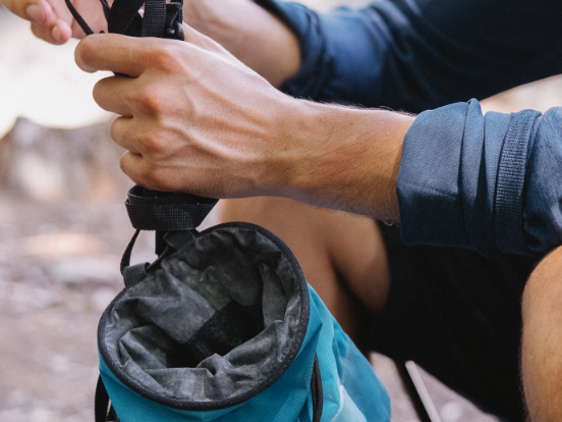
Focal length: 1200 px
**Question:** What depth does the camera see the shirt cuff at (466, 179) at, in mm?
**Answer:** About 818 mm from the camera.

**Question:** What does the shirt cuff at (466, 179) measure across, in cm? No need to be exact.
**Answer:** It measures about 10 cm.

